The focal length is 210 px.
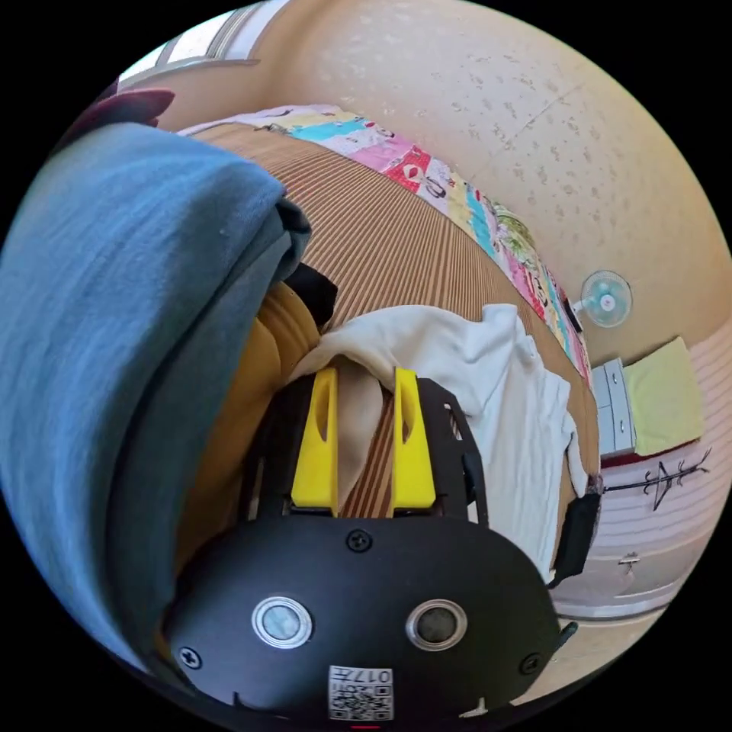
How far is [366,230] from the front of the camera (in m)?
0.35

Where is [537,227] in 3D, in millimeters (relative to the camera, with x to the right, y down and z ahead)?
(1259, -1088, 1067)

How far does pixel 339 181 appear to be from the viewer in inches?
14.88

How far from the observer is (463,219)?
2.205 feet

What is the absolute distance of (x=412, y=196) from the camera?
520mm

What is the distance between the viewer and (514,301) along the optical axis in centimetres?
63.0

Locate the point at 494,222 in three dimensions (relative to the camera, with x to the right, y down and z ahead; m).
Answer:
(0.749, -0.903, 0.959)

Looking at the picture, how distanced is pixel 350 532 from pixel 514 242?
1.45 meters

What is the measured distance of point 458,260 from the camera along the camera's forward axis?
1.622 feet

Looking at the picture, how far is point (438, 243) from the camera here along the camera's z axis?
1.545 ft

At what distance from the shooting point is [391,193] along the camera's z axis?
1.523 feet

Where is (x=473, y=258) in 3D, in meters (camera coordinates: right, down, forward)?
(0.320, -0.350, 0.554)

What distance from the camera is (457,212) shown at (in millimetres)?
672
